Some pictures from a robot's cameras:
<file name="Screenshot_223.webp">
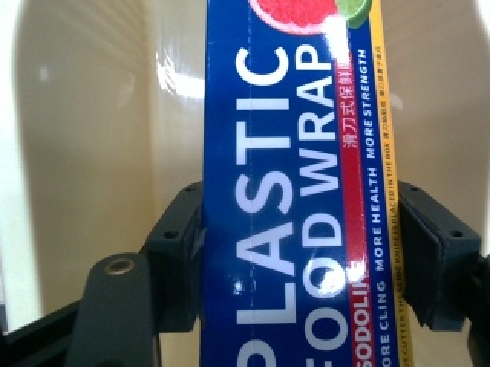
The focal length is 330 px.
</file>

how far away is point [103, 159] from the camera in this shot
15.8 centimeters
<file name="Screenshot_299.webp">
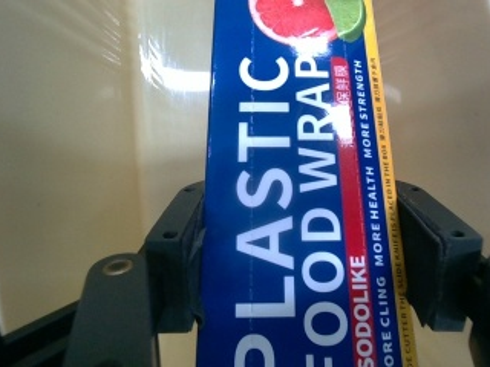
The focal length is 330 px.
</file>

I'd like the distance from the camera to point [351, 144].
8.9 centimeters
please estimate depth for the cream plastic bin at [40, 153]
11.4 centimeters
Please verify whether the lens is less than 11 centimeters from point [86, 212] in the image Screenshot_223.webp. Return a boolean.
False
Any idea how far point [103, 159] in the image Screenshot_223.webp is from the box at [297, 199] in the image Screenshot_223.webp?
10.9 centimeters
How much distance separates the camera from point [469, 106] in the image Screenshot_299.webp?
11.6 centimeters
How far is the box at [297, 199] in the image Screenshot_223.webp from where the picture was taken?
8.6 centimeters
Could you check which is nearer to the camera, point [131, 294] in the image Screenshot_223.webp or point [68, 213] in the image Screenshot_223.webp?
Point [131, 294] in the image Screenshot_223.webp
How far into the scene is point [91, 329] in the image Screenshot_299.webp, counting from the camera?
5.3 centimeters
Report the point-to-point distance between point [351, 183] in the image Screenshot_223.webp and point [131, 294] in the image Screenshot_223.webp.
5.8 centimeters
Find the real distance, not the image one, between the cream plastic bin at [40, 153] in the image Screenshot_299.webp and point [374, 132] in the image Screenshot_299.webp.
10.6 centimeters
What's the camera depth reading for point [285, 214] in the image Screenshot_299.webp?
8.5 centimeters
